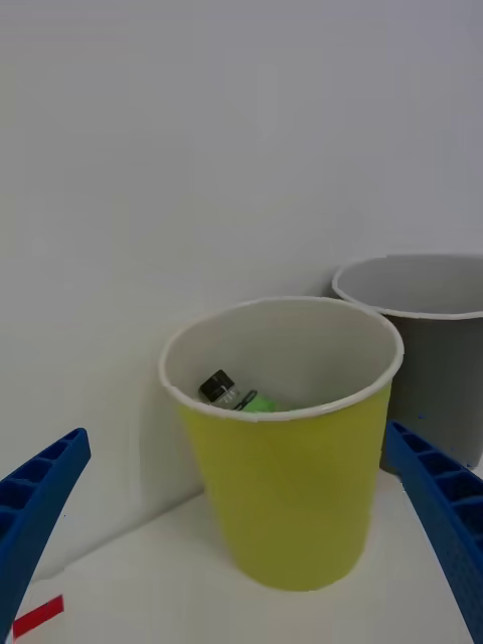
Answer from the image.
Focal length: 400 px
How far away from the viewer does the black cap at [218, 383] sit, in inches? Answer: about 17.0 inches
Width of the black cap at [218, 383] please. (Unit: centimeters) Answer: about 3.4 centimeters
